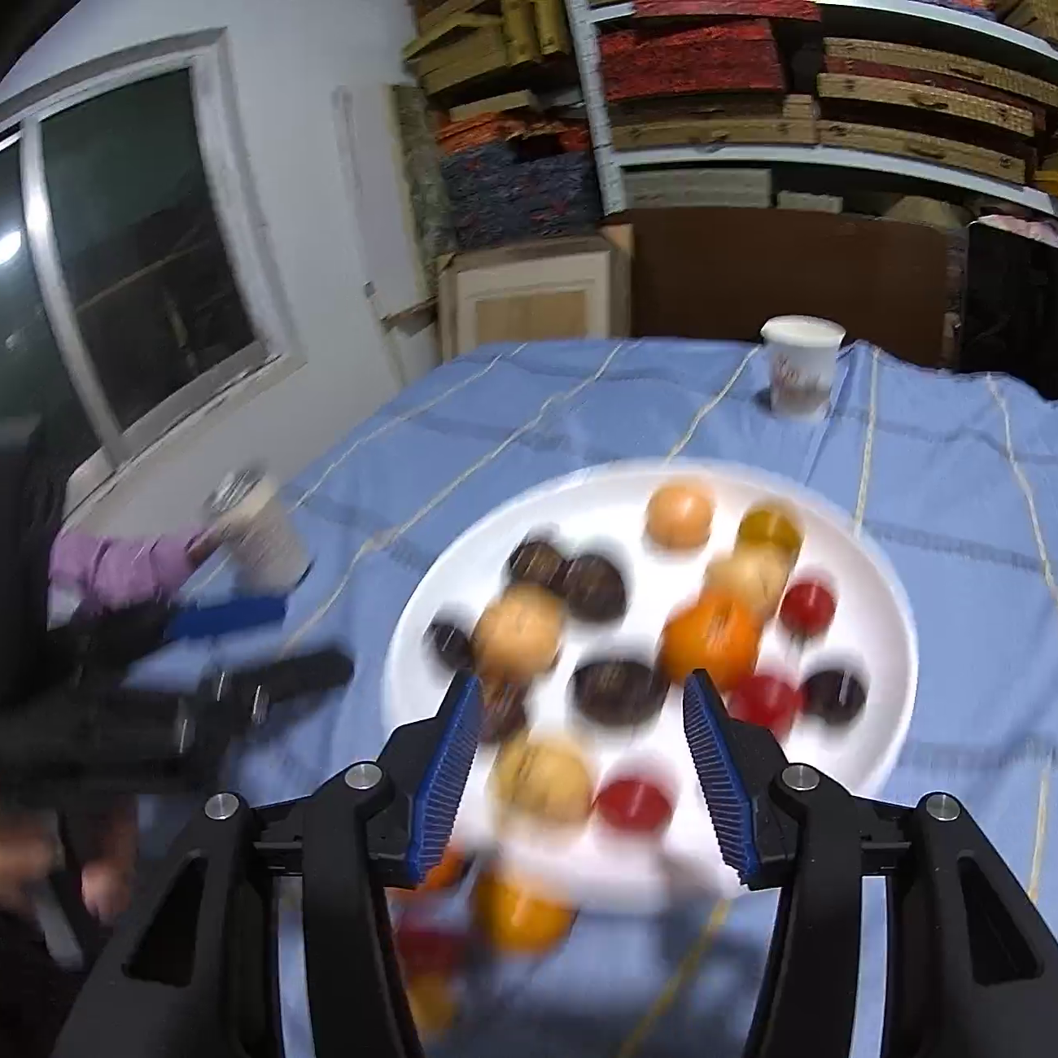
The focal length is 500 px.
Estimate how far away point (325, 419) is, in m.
1.305
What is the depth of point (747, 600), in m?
0.223
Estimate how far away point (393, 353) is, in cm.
143.5
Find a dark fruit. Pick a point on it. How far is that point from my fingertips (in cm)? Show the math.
Where the fingertips would meet: pixel (589, 693), depth ≈ 12.9 cm
Dark fruit: pixel (619, 692), depth ≈ 20.9 cm
Forward = object depth - fingertip depth = 20.9 - 12.9 = 8.0 cm
Right of the fingertips ≈ 1.4 cm
Down from the fingertips ≈ 2.2 cm
Straight-line distance = sqrt(forward^2 + right^2 + down^2) = sqrt(8.0^2 + 1.4^2 + 2.2^2) = 8.4 cm
